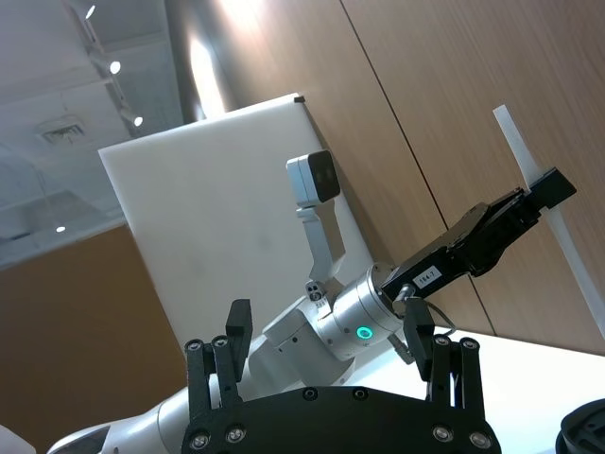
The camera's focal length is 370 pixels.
Check which of pixel [43, 289] and pixel [1, 226] is farther from the camera. Answer: pixel [1, 226]
Give me the depth of pixel [175, 240]. In inches, please. Answer: about 33.4 inches
Okay, pixel [24, 73] versus pixel [505, 145]: which one's closer to the camera? Answer: pixel [505, 145]
How much distance separates the camera from pixel [447, 176]? In inches, please. Answer: about 24.8 inches
please estimate depth for pixel [414, 132]
In inches, please. Answer: about 26.1 inches
